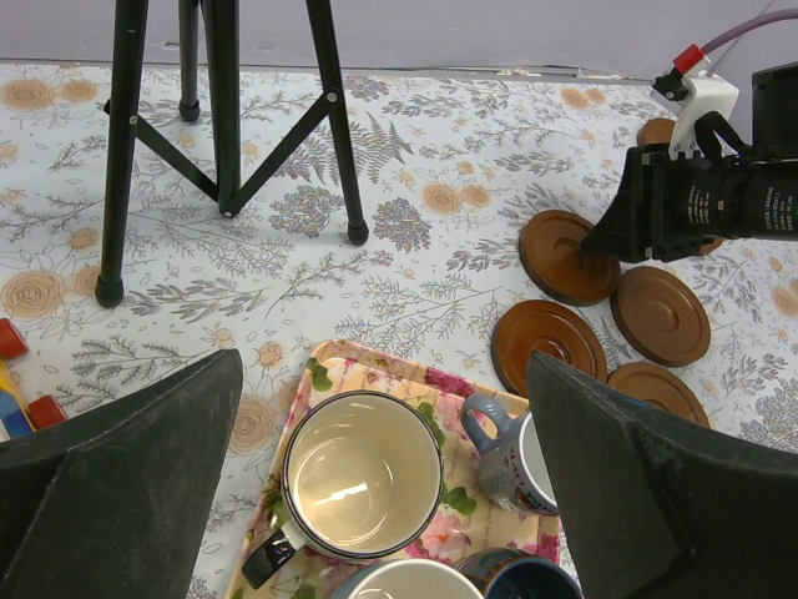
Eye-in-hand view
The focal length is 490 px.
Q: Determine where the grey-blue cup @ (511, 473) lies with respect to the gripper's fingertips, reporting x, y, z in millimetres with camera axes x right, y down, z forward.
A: (78, 87, 154)
